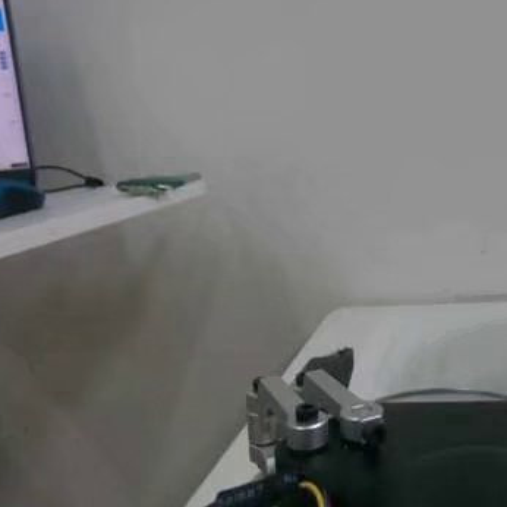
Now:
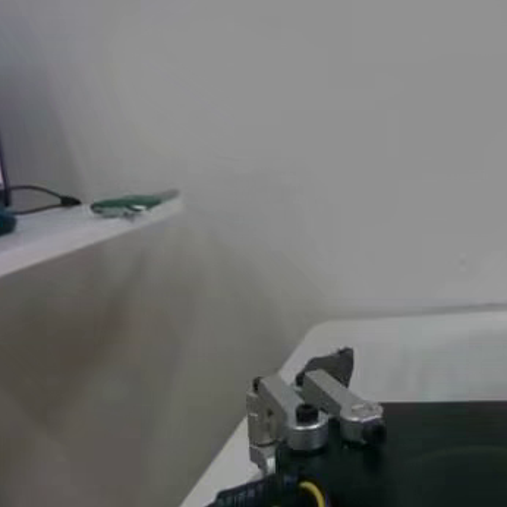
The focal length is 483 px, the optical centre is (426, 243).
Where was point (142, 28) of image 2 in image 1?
[168, 10]
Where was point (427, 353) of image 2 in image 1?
[445, 340]
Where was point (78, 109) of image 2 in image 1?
[103, 90]
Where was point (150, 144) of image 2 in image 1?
[173, 126]
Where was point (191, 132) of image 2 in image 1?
[213, 115]
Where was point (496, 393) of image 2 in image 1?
out of view
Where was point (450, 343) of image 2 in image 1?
[469, 331]
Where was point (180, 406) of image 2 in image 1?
[197, 389]
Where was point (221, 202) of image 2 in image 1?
[242, 186]
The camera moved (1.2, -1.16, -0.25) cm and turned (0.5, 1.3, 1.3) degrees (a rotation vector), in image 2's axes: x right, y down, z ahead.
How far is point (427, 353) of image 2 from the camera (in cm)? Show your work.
In image 1: (445, 340)
Lens distortion: small
Corrected for the turn = (445, 340) rotated by (-0.5, -1.3, -1.3) degrees = (436, 344)
Shift in x = 436 - 427 = 9 px, too small to triangulate
Depth by eye: about 58.1 cm
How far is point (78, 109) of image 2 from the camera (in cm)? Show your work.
In image 1: (103, 90)
Lens distortion: too large to triangulate
Depth by eye: about 67.7 cm
